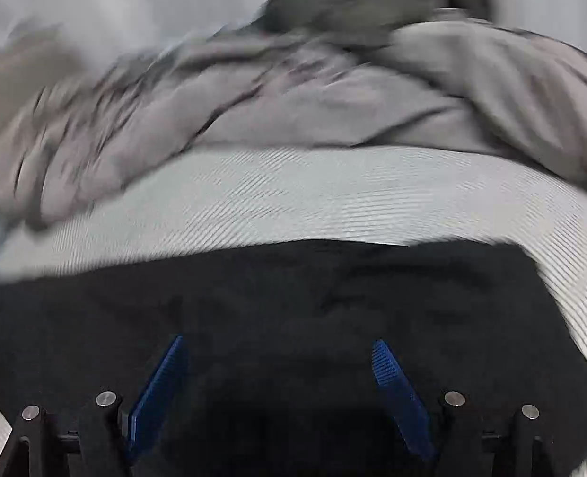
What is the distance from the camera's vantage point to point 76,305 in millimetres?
258

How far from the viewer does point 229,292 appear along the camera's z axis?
241 mm

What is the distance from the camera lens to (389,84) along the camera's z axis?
0.405 metres

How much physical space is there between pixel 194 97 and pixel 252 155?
21.9 centimetres

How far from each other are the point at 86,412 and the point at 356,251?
0.752ft

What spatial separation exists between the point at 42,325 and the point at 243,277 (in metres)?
0.260

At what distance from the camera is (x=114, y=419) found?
60mm

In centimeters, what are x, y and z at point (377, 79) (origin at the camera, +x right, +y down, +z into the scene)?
(13.9, -26.1, 41.4)

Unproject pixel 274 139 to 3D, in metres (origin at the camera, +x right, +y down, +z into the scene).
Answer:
(-0.030, -0.168, 0.476)

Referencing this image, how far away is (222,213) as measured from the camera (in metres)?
0.348

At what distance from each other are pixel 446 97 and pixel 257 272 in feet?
1.294

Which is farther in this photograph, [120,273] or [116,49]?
[116,49]

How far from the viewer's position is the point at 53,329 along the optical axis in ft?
0.761

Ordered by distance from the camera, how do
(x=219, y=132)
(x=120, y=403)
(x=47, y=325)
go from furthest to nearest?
(x=219, y=132) → (x=47, y=325) → (x=120, y=403)

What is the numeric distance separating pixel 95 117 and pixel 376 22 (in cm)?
68.1

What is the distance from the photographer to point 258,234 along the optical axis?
303 millimetres

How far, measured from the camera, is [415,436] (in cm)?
6.5

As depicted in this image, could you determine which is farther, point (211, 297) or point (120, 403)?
point (211, 297)

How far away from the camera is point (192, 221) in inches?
13.66

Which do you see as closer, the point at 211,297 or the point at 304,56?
the point at 211,297

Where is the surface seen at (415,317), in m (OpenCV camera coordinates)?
(0.085, 0.053, 0.185)

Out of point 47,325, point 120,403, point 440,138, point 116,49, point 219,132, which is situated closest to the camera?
point 120,403

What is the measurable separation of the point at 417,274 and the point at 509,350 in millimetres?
96
